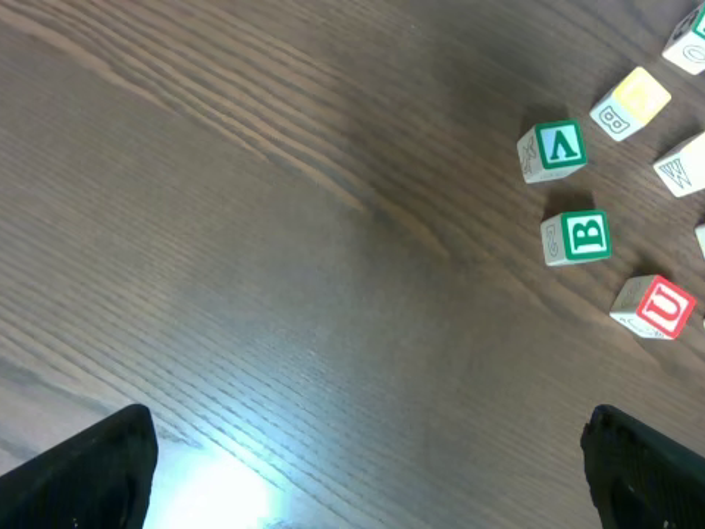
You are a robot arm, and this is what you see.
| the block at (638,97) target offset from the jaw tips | 177 mm right, 35 mm up, 254 mm forward |
